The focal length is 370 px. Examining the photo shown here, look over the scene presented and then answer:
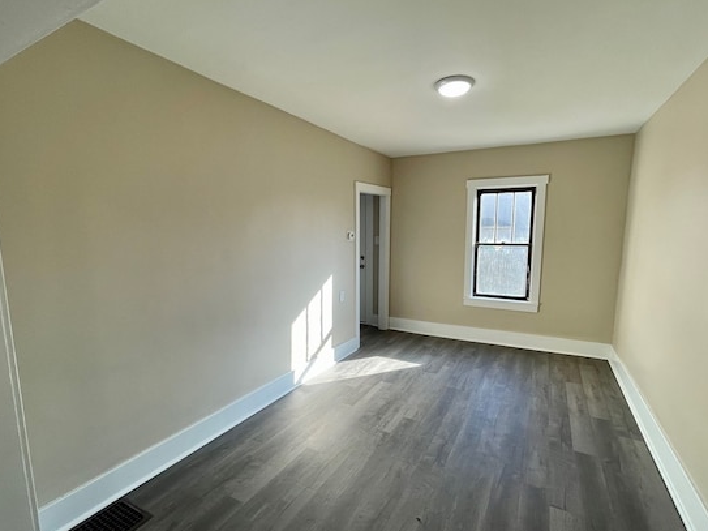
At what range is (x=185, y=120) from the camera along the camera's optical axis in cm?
234

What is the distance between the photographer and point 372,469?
2246 mm

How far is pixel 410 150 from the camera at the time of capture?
181 inches

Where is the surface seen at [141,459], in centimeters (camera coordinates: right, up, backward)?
(-124, -114, -216)

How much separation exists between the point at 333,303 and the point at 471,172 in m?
2.37

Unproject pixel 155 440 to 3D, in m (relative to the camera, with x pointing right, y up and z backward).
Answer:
(-1.20, -1.07, -2.24)

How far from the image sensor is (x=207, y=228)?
8.17ft

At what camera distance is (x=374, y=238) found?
5.30 m

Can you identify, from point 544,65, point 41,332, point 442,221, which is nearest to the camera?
point 41,332

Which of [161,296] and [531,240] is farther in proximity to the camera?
[531,240]

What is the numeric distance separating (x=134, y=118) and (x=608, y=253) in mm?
4418

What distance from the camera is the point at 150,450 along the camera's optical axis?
2205 millimetres

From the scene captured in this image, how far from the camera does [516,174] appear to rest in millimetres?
4277

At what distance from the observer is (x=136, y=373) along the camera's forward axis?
6.99 ft

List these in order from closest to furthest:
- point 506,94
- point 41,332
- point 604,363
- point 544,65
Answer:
1. point 41,332
2. point 544,65
3. point 506,94
4. point 604,363

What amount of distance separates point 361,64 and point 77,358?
2.21 metres

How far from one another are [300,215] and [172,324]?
1472 millimetres

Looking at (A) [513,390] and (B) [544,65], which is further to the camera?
(A) [513,390]

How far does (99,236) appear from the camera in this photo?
194cm

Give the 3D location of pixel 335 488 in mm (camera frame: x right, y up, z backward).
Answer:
(-101, -1293, -2081)

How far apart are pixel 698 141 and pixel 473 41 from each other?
1.46 meters

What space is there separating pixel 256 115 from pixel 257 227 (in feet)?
2.75

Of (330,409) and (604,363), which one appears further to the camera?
(604,363)
